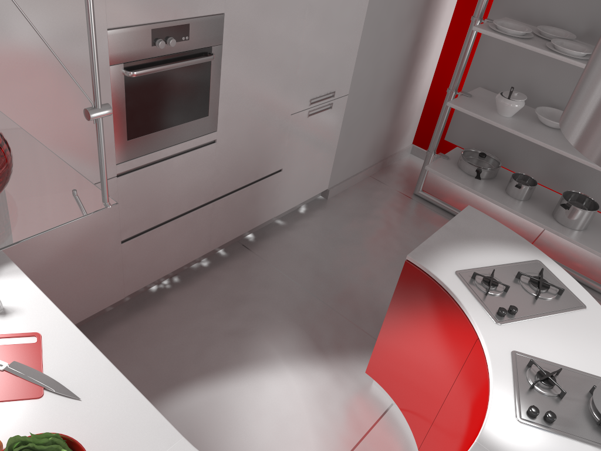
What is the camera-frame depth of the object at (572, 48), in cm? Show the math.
Edge pixels: (551, 41), (592, 51)
Actual size parallel to the image plane: about 25.4 cm
Apparent size = sqrt((592 - 551)^2 + (51 - 41)^2) = 42 px
Focal length: about 520 px
Depth = focal length * actual size / apparent size = 520 * 25.4 / 42 = 314.5 cm
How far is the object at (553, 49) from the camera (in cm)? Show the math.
Edge pixels: (546, 45), (589, 58)
Actual size parallel to the image plane: about 26.9 cm
Apparent size = sqrt((589 - 546)^2 + (58 - 45)^2) = 45 px
Depth = focal length * actual size / apparent size = 520 * 26.9 / 45 = 310.8 cm
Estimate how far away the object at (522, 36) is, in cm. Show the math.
Edge pixels: (488, 25), (533, 36)
Actual size parallel to the image plane: about 28.9 cm
Apparent size = sqrt((533 - 488)^2 + (36 - 25)^2) = 46 px
Depth = focal length * actual size / apparent size = 520 * 28.9 / 46 = 326.7 cm
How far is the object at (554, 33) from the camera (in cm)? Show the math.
Edge pixels: (534, 29), (575, 38)
Actual size parallel to the image plane: about 27.1 cm
Apparent size = sqrt((575 - 534)^2 + (38 - 29)^2) = 42 px
Depth = focal length * actual size / apparent size = 520 * 27.1 / 42 = 335.5 cm
